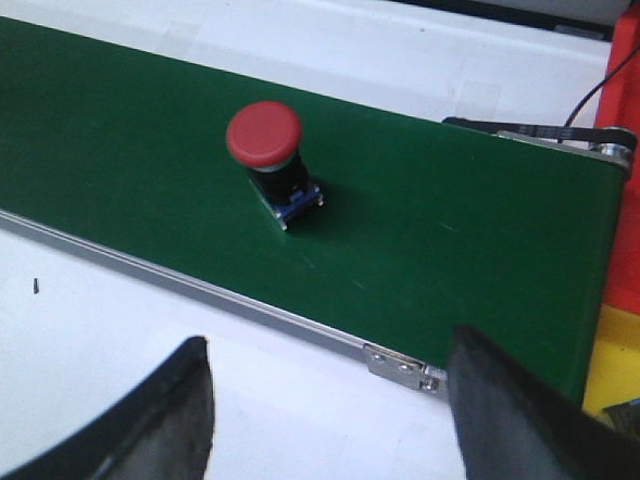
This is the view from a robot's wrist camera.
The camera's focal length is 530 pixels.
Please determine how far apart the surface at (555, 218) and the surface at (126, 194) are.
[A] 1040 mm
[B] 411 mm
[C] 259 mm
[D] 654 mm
[C] 259 mm

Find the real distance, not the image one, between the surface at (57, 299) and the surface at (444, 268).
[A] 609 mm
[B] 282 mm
[B] 282 mm

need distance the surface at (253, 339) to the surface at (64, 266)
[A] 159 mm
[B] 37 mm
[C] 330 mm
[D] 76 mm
[A] 159 mm

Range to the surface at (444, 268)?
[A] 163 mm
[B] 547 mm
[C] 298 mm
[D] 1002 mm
[C] 298 mm

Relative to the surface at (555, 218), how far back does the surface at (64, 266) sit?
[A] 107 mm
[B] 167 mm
[A] 107 mm

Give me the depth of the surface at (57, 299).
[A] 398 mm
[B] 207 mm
[A] 398 mm

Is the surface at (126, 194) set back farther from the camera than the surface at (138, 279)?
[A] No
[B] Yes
[A] No

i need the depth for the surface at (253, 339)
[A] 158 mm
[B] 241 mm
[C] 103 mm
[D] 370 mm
[D] 370 mm

